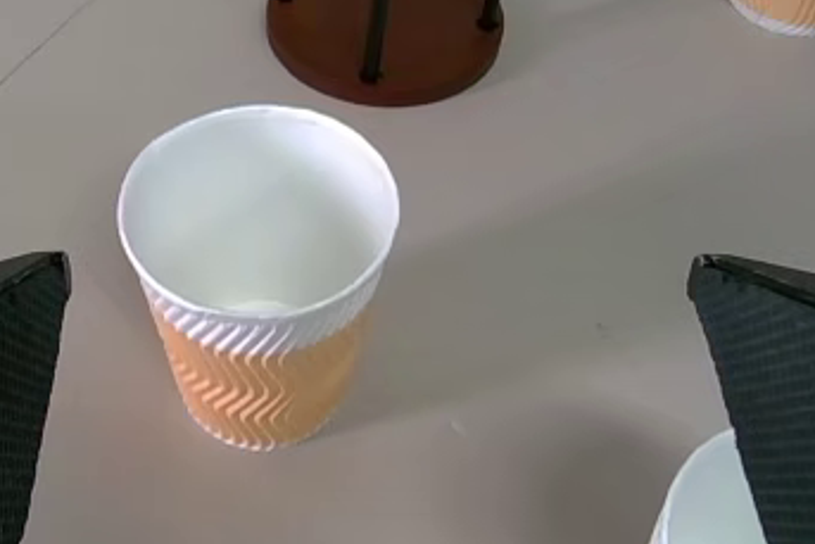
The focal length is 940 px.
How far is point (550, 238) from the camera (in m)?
0.340
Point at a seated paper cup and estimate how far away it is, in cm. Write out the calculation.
Pixel: (260, 210)
Edges: (219, 112), (334, 409)
Apparent size = sqrt((334 - 219)^2 + (409 - 112)^2) = 318 px
Real size ≈ 9.0 cm
Depth = focal length * real size / apparent size = 940 * 9.0 / 318 = 26.6 cm
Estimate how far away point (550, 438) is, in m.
0.292
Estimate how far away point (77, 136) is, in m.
0.374
